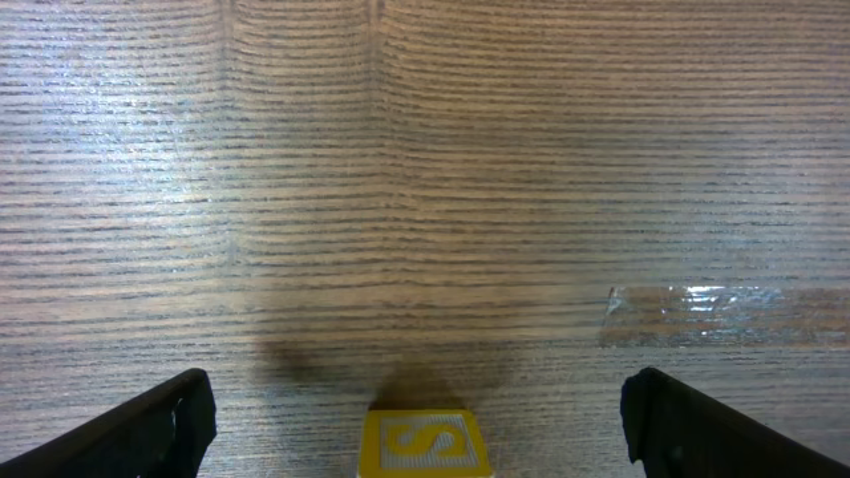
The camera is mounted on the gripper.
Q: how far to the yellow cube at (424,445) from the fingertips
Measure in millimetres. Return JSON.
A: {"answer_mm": 16}
